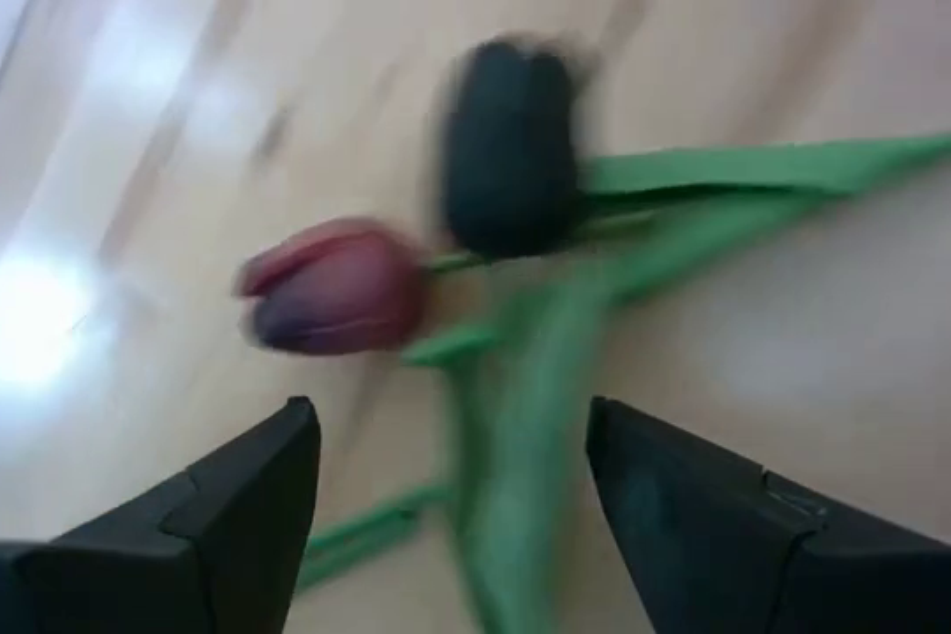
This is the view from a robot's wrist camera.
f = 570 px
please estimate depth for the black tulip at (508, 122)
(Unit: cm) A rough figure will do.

approximately 11 cm

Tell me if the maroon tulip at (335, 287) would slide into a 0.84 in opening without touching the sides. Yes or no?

no

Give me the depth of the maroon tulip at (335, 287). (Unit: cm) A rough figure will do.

approximately 13 cm

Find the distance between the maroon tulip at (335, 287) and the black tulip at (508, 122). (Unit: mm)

approximately 51 mm

